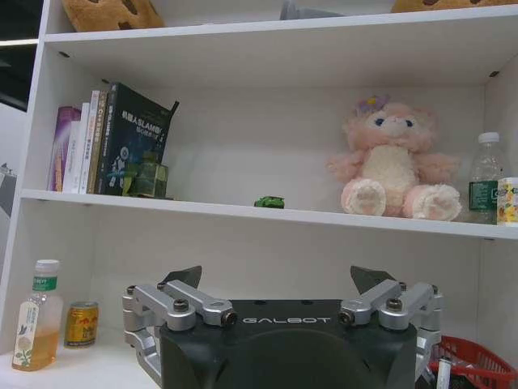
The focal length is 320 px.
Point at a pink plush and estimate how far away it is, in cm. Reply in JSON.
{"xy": [389, 174], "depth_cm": 59.7}
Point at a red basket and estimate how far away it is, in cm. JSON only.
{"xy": [490, 373], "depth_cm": 50.0}
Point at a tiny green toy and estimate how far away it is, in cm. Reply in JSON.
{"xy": [269, 202], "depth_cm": 57.4}
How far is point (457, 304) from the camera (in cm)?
68.1
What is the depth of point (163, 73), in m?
0.795
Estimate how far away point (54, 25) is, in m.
0.721
